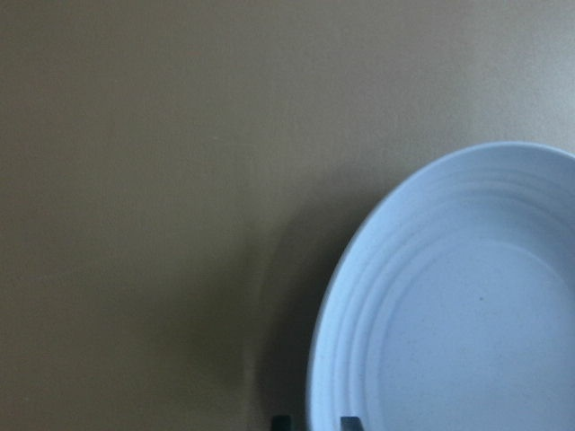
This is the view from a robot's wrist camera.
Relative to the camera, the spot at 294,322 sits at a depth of 18.7 centimeters.
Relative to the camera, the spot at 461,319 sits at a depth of 20.8 centimeters.
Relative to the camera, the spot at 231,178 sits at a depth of 18.5 centimeters.
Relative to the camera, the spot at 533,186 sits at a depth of 21.7 centimeters.
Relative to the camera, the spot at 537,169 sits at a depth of 21.0 centimeters.
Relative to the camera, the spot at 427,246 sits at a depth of 20.3 centimeters.
